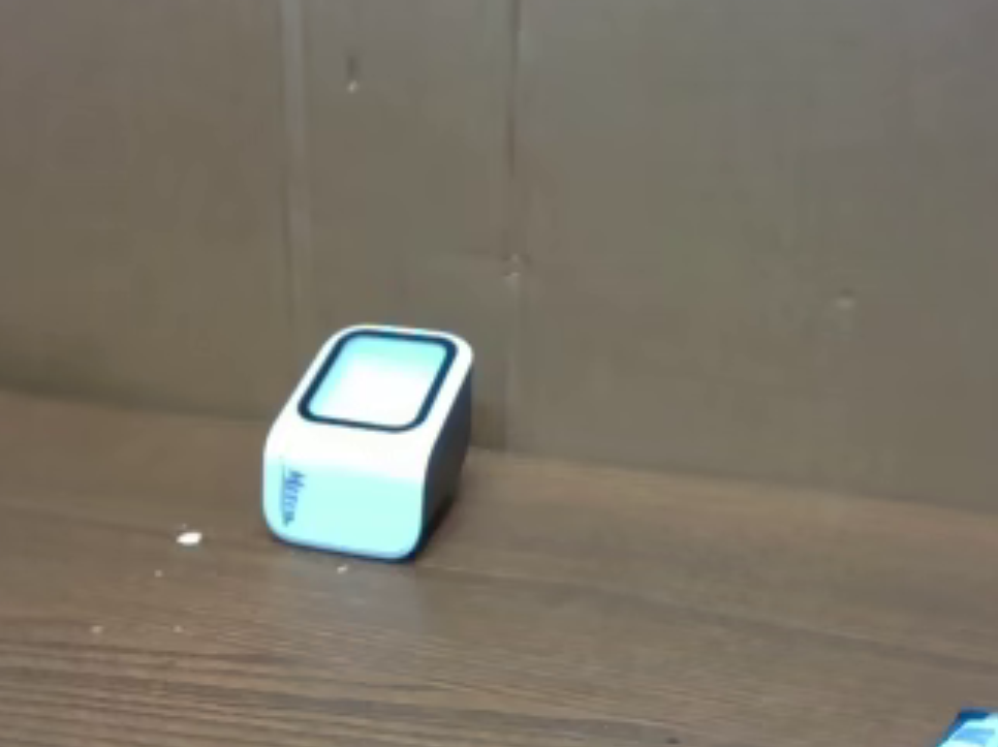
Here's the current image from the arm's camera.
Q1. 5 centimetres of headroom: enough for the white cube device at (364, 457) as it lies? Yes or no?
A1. no

